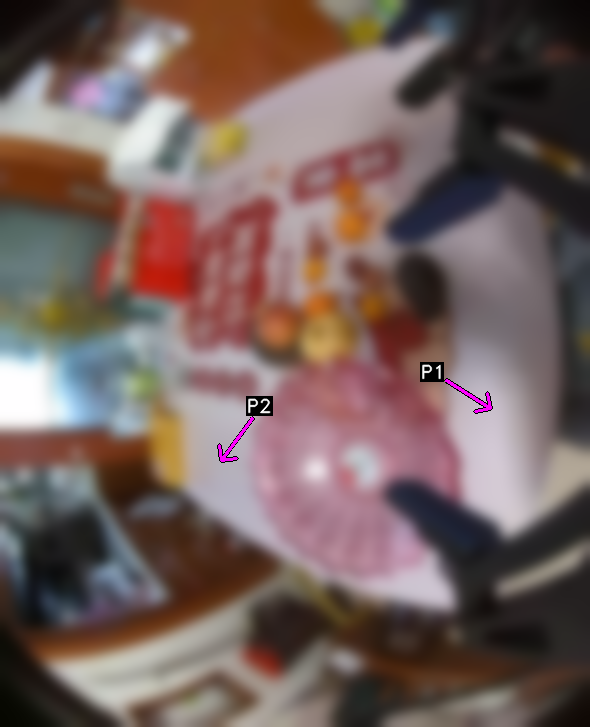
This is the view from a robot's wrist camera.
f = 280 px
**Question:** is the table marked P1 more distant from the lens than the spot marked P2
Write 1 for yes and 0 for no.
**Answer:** 0

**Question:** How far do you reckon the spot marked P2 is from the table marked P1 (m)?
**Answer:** Approx. 0.487 m.

